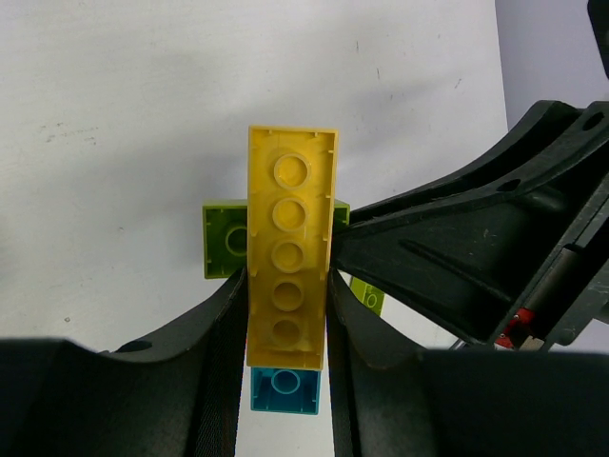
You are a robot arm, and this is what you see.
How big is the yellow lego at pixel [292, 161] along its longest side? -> Approximately 8.8 cm.
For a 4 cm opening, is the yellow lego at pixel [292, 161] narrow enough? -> yep
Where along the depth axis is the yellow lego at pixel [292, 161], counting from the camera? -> About 12.6 cm.
